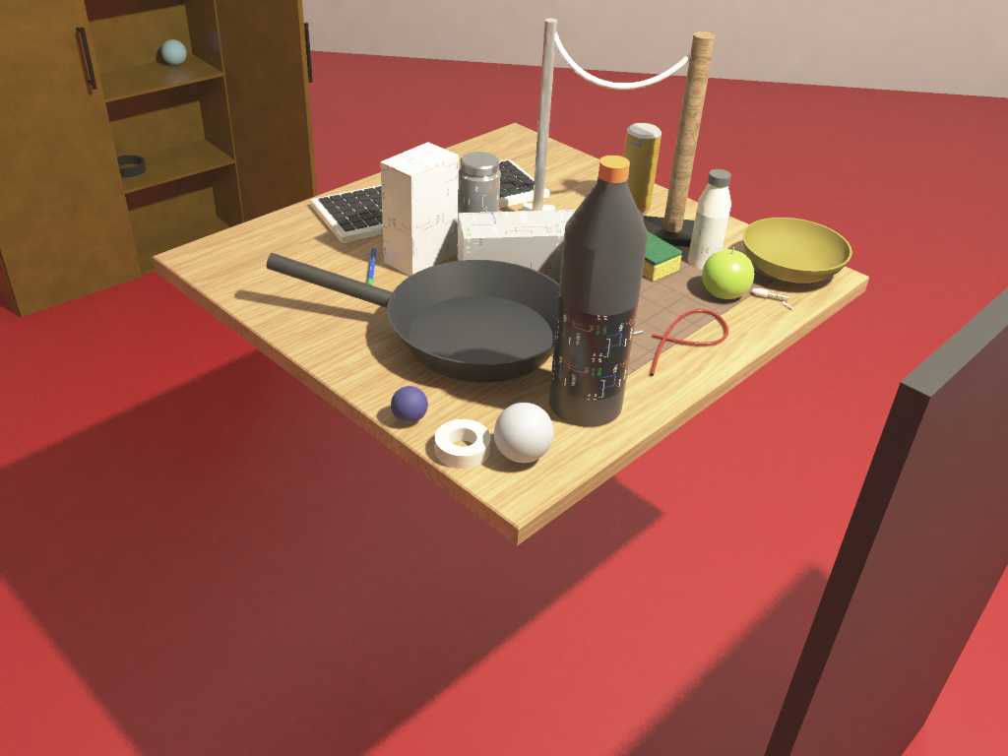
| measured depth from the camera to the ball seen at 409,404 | 111cm |
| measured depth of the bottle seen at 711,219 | 139cm |
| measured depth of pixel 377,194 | 155cm |
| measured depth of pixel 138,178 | 271cm |
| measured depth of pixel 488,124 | 376cm |
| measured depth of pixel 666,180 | 345cm |
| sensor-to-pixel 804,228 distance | 148cm |
